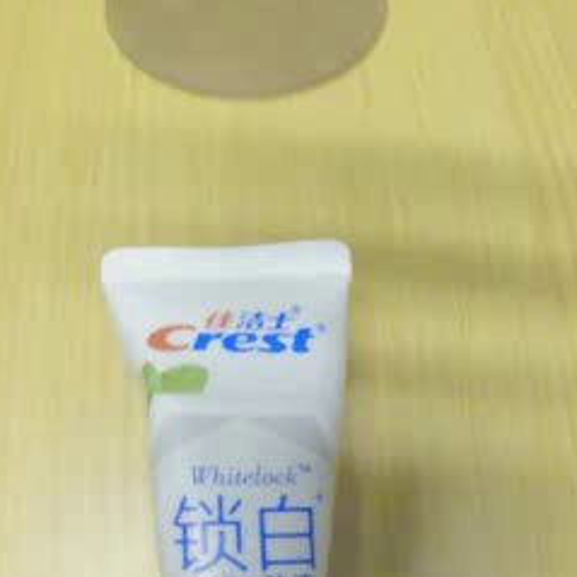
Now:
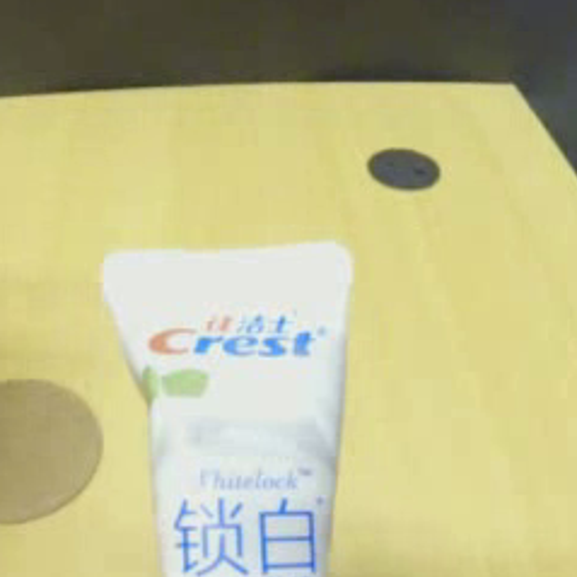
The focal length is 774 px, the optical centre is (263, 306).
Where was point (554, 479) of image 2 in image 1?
out of view
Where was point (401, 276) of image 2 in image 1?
out of view
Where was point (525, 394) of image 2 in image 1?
out of view
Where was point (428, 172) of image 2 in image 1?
out of view
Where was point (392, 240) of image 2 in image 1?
out of view
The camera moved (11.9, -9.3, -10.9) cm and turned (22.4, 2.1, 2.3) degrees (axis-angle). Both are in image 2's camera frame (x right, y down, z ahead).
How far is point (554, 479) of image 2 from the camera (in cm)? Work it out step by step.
In image 1: out of view, so can't triangulate
Estimated depth ~ 36.1 cm
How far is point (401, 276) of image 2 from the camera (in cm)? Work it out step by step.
In image 1: out of view, so can't triangulate
Estimated depth ~ 47.2 cm
